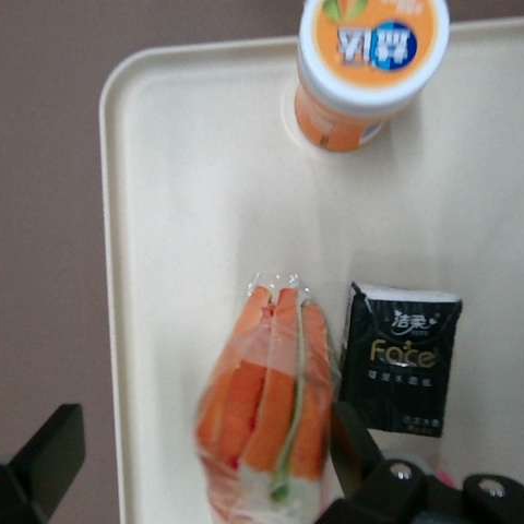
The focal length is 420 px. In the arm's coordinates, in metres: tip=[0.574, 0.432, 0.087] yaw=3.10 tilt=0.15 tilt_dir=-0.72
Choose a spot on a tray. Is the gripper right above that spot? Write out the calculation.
Tray: at (178, 219)
Going straight down, the gripper lands at: (210, 407)
Offset right in the picture ≈ -0.034 m
Offset up in the picture ≈ 0.076 m
Picture right, in the arm's axes = (cos(yaw), sin(yaw)) = (cos(3.10), sin(3.10)) = (-0.999, 0.042)
Picture up, in the arm's axes = (-sin(yaw), cos(yaw)) = (-0.042, -0.999)
Move = offset right × picture right + offset up × picture up = -0.034 × (-0.999, 0.042) + 0.076 × (-0.042, -0.999) = (0.031, -0.077) m
Goal = tip + move = (0.574, 0.432) + (0.031, -0.077) = (0.605, 0.355) m
Length of the move = √(0.031² + (-0.077)²) = 0.083 m
Lined up (within 0.02 m)? 0.083 ≥ 0.02, so no
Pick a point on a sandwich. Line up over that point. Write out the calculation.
Sandwich: at (268, 411)
Going straight down, the gripper lands at: (210, 407)
Offset right in the picture ≈ 0.021 m
Offset up in the picture ≈ 0.002 m
Picture right, in the arm's axes = (cos(yaw), sin(yaw)) = (cos(3.10), sin(3.10)) = (-0.999, 0.042)
Picture up, in the arm's axes = (-sin(yaw), cos(yaw)) = (-0.042, -0.999)
Move = offset right × picture right + offset up × picture up = 0.021 × (-0.999, 0.042) + 0.002 × (-0.042, -0.999) = (-0.021, -0.001) m
Goal = tip + move = (0.574, 0.432) + (-0.021, -0.001) = (0.553, 0.431) m
Length of the move = √((-0.021)² + (-0.001)²) = 0.021 m
Lined up before the move (within 0.02 m)? 0.021 ≥ 0.02, so no
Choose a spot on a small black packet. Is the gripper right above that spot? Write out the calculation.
Small black packet: at (399, 357)
Going straight down, the gripper lands at: (210, 407)
Offset right in the picture ≈ 0.083 m
Offset up in the picture ≈ 0.003 m
Picture right, in the arm's axes = (cos(yaw), sin(yaw)) = (cos(3.10), sin(3.10)) = (-0.999, 0.042)
Picture up, in the arm's axes = (-sin(yaw), cos(yaw)) = (-0.042, -0.999)
Move = offset right × picture right + offset up × picture up = 0.083 × (-0.999, 0.042) + 0.003 × (-0.042, -0.999) = (-0.083, 0.000) m
Goal = tip + move = (0.574, 0.432) + (-0.083, 0.000) = (0.491, 0.432) m
Length of the move = √((-0.083)² + 0.000²) = 0.083 m
Lined up (within 0.02 m)? 0.083 ≥ 0.02, so no
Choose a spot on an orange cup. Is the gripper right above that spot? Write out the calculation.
Orange cup: at (360, 64)
Going straight down, the gripper lands at: (210, 407)
Offset right in the picture ≈ 0.056 m
Offset up in the picture ≈ 0.125 m
Picture right, in the arm's axes = (cos(yaw), sin(yaw)) = (cos(3.10), sin(3.10)) = (-0.999, 0.042)
Picture up, in the arm's axes = (-sin(yaw), cos(yaw)) = (-0.042, -0.999)
Move = offset right × picture right + offset up × picture up = 0.056 × (-0.999, 0.042) + 0.125 × (-0.042, -0.999) = (-0.061, -0.123) m
Goal = tip + move = (0.574, 0.432) + (-0.061, -0.123) = (0.513, 0.309) m
Length of the move = √((-0.061)² + (-0.123)²) = 0.137 m
Lined up (within 0.02 m)? 0.137 ≥ 0.02, so no
